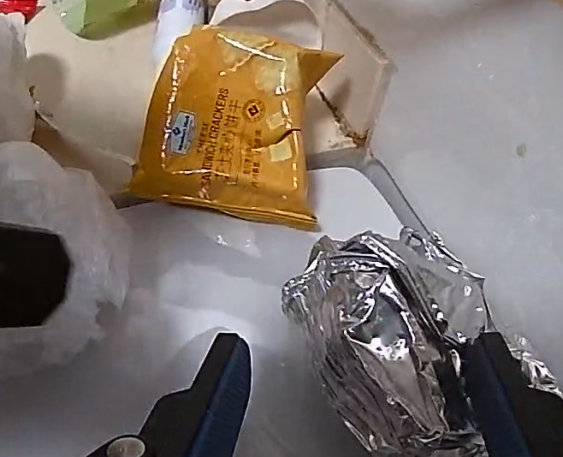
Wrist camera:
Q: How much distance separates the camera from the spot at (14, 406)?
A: roughly 16.1 centimetres
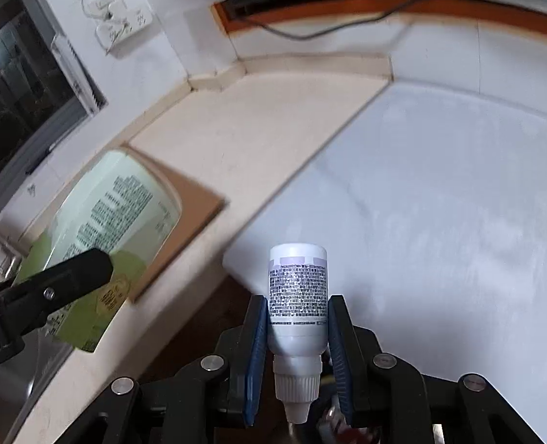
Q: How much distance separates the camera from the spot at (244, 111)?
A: roughly 49.7 centimetres
